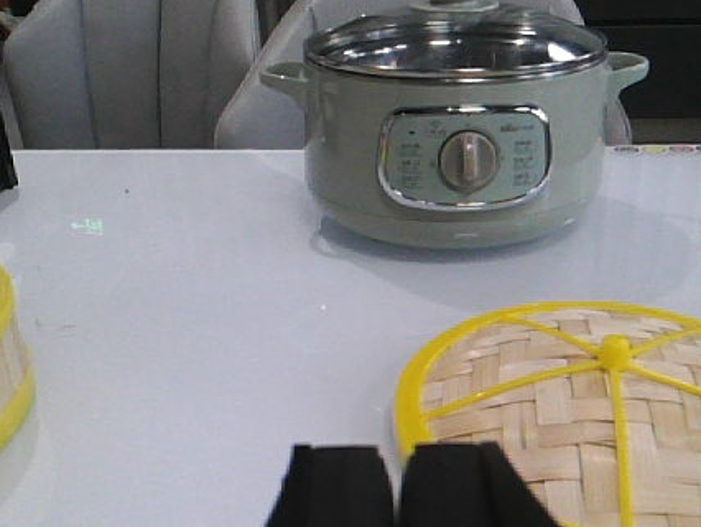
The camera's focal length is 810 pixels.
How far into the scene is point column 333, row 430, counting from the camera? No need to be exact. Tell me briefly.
Around 43 centimeters.
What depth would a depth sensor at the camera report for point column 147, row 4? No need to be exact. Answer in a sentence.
It's 152 centimeters away.
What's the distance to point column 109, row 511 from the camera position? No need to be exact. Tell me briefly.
38 centimeters, roughly.
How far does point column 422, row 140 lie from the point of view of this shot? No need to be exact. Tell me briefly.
Somewhere near 56 centimeters.
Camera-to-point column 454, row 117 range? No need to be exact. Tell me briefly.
Somewhere near 55 centimeters.
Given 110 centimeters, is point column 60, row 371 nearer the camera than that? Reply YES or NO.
YES
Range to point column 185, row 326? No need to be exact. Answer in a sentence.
Its depth is about 54 centimeters.
